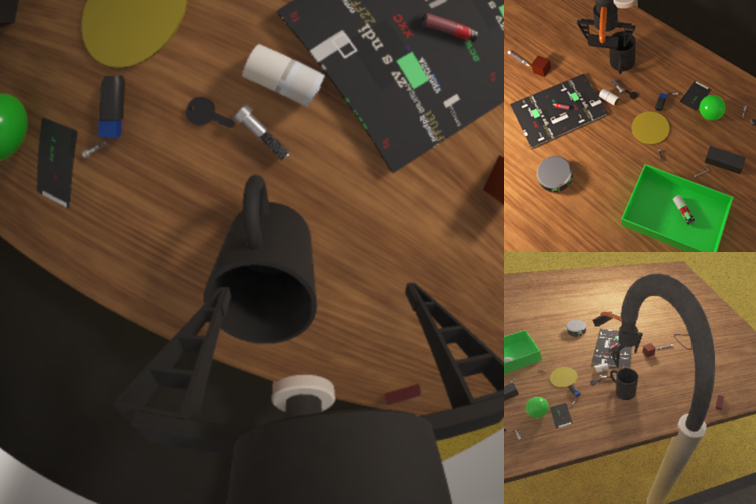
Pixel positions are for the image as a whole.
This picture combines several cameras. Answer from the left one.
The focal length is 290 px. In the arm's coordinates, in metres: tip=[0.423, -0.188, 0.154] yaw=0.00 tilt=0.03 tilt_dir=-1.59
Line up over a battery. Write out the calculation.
Battery: at (282, 74)
Spot straight below the gripper: (310, 202)
Error right in the picture ~ -0.018 m
Error up in the picture ~ 0.101 m
Picture right, in the arm's axes = (cos(yaw), sin(yaw)) = (cos(0.00), sin(0.00)) = (1.000, 0.000)
Picture up, in the arm's axes = (-sin(yaw), cos(yaw)) = (0.000, 1.000)
Move = error right * picture right + error up * picture up = -0.018 * (1.000, 0.000) + 0.101 * (0.000, 1.000) = (-0.018, 0.101) m
New position = tip + move = (0.423, -0.188) + (-0.018, 0.101) = (0.405, -0.087) m
Length of the move = sqrt((-0.018)**2 + 0.101**2) = 0.103 m
Lined up already (within 0.02 m)? 0.103 >= 0.02, so no
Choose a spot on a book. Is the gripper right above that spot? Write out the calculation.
Book: at (414, 60)
Spot straight below the gripper: (310, 202)
Error right in the picture ~ 0.077 m
Error up in the picture ~ 0.118 m
Picture right, in the arm's axes = (cos(yaw), sin(yaw)) = (cos(0.00), sin(0.00)) = (1.000, 0.000)
Picture up, in the arm's axes = (-sin(yaw), cos(yaw)) = (0.000, 1.000)
Move = error right * picture right + error up * picture up = 0.077 * (1.000, 0.000) + 0.118 * (0.000, 1.000) = (0.077, 0.118) m
New position = tip + move = (0.423, -0.188) + (0.077, 0.118) = (0.500, -0.070) m
Length of the move = sqrt(0.077**2 + 0.118**2) = 0.141 m
Lined up (within 0.02 m)? 0.141 >= 0.02, so no
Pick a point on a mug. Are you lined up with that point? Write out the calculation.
Mug: at (261, 289)
Spot straight below the gripper: (310, 202)
Error right in the picture ~ -0.043 m
Error up in the picture ~ -0.069 m
Picture right, in the arm's axes = (cos(yaw), sin(yaw)) = (cos(0.00), sin(0.00)) = (1.000, 0.000)
Picture up, in the arm's axes = (-sin(yaw), cos(yaw)) = (0.000, 1.000)
Move = error right * picture right + error up * picture up = -0.043 * (1.000, 0.000) + (-0.069) * (0.000, 1.000) = (-0.043, -0.069) m
New position = tip + move = (0.423, -0.188) + (-0.043, -0.069) = (0.380, -0.257) m
Length of the move = sqrt((-0.043)**2 + (-0.069)**2) = 0.081 m
Lined up (within 0.02 m)? 0.081 >= 0.02, so no
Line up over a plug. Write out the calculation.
Plug: at (110, 107)
Spot straight below the gripper: (310, 202)
Error right in the picture ~ -0.154 m
Error up in the picture ~ 0.096 m
Picture right, in the arm's axes = (cos(yaw), sin(yaw)) = (cos(0.00), sin(0.00)) = (1.000, 0.000)
Picture up, in the arm's axes = (-sin(yaw), cos(yaw)) = (0.000, 1.000)
Move = error right * picture right + error up * picture up = -0.154 * (1.000, 0.000) + 0.096 * (0.000, 1.000) = (-0.154, 0.096) m
New position = tip + move = (0.423, -0.188) + (-0.154, 0.096) = (0.269, -0.092) m
Length of the move = sqrt((-0.154)**2 + 0.096**2) = 0.181 m
Lined up already (within 0.02 m)? 0.181 >= 0.02, so no
